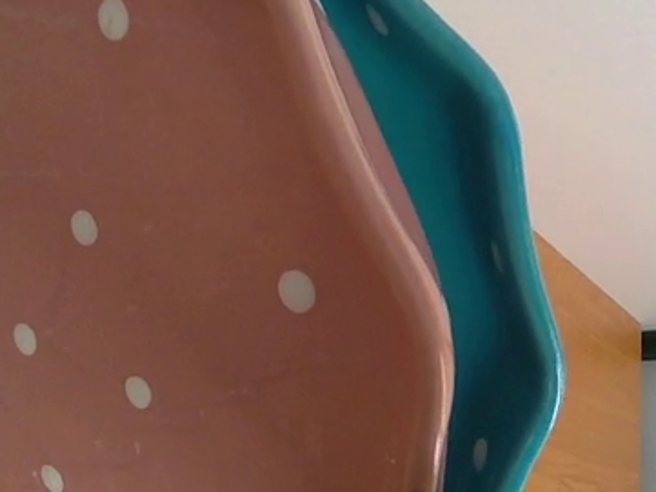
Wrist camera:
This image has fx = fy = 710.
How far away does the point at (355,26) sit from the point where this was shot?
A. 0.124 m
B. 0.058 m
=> A. 0.124 m
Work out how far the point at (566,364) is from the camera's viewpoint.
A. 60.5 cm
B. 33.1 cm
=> A. 60.5 cm
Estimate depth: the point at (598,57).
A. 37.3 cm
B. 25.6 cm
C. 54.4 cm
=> A. 37.3 cm
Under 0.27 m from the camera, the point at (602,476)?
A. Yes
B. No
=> B. No
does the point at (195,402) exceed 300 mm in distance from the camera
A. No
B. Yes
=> A. No
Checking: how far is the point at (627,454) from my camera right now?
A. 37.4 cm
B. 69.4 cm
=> B. 69.4 cm
